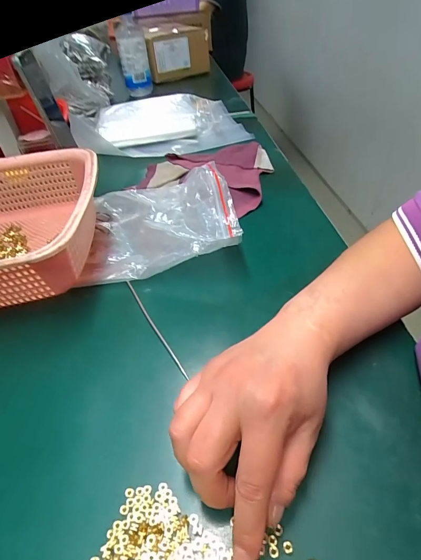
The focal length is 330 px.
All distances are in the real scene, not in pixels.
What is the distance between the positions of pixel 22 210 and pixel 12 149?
16.6 cm

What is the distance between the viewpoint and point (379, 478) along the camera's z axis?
0.215 m

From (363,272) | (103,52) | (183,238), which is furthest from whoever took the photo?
(103,52)

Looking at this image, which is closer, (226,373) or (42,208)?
(226,373)

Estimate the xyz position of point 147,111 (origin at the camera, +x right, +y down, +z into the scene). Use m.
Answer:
(-0.126, -0.336, 0.657)

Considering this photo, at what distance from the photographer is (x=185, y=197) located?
0.408m

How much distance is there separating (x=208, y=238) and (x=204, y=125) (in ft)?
1.308

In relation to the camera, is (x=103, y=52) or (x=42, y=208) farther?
(x=103, y=52)

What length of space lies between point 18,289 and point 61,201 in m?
0.190

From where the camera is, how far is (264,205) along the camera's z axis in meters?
0.444

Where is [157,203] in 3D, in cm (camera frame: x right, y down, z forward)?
(-7.3, -10.5, 45.0)

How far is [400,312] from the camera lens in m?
0.274

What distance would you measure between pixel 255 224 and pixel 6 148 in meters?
0.455

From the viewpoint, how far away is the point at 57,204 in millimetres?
458

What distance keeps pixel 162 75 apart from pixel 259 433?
1156 mm

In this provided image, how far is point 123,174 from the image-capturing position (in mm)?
639

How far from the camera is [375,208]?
1.502m

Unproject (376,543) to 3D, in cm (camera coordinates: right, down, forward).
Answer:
(9.6, 15.2, 19.0)

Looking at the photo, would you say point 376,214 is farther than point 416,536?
Yes

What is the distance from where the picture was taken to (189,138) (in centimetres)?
61.8

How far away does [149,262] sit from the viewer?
14.24 inches

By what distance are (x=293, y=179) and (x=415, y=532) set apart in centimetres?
42.9

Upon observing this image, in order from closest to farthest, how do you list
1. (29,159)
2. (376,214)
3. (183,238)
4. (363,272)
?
(363,272) → (183,238) → (29,159) → (376,214)
